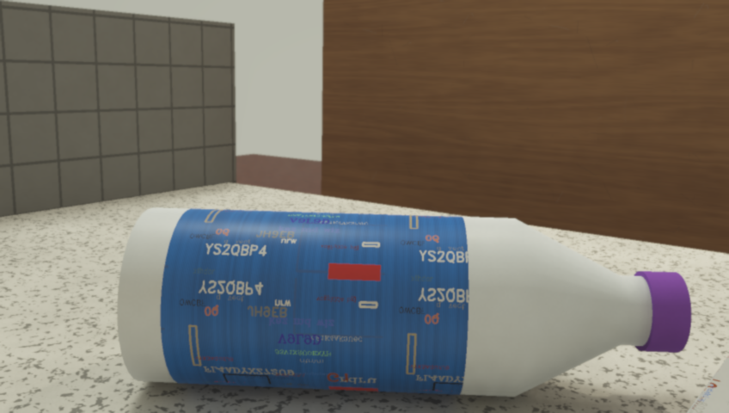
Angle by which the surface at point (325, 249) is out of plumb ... 49°
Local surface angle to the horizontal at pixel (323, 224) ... 17°
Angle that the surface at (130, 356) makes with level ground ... 65°
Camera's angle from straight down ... 80°
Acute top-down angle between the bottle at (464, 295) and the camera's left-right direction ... 3°
